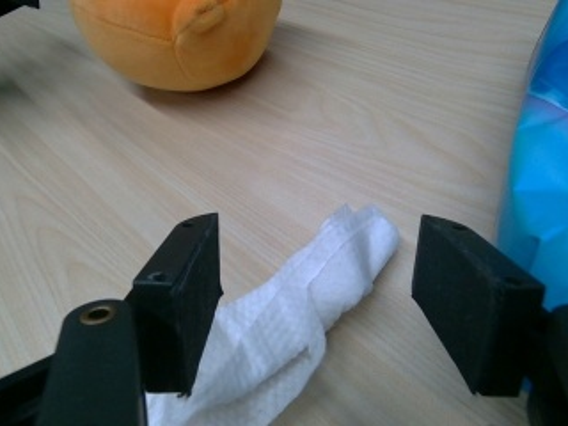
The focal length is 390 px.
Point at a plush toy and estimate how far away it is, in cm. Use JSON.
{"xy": [180, 45], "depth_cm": 23.1}
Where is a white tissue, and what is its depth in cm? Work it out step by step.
Location: (263, 354)
Opposite edges: (242, 299), (319, 362)
Apparent span = √((319 − 242)² + (362 − 299)²) = 99 px
Actual span ≈ 3.9 cm
Distance = focal length × actual span ÷ apparent span = 390 × 3.9 ÷ 99 = 15.4 cm
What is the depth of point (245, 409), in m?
0.14
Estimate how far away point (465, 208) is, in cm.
18.4
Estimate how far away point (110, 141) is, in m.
0.27
